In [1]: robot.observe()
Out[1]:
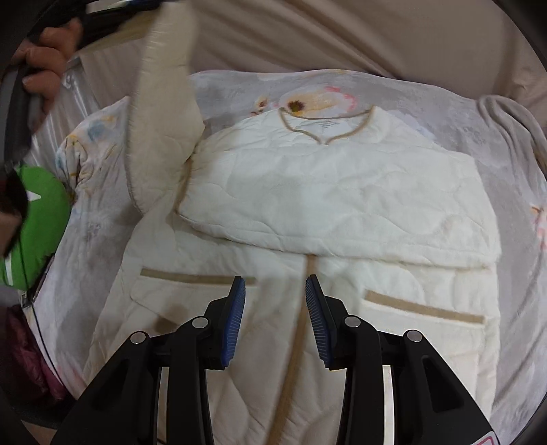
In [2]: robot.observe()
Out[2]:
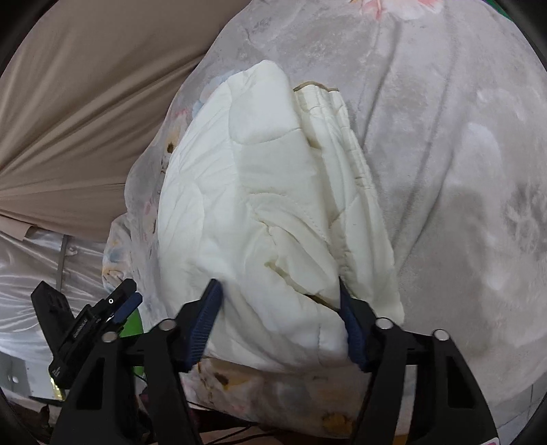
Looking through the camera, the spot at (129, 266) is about 828 millimeters away.
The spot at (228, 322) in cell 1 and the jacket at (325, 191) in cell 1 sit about 218 millimeters from each other.
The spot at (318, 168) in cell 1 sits 288 millimeters from the camera.
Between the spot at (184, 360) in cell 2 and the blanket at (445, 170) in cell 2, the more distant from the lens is the blanket at (445, 170) in cell 2.
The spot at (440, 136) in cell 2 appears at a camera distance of 126 millimeters.
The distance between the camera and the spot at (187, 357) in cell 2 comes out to 64 millimeters.
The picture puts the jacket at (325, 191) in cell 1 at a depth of 261 millimeters.
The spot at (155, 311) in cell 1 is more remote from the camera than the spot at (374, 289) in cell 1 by 31 millimeters.
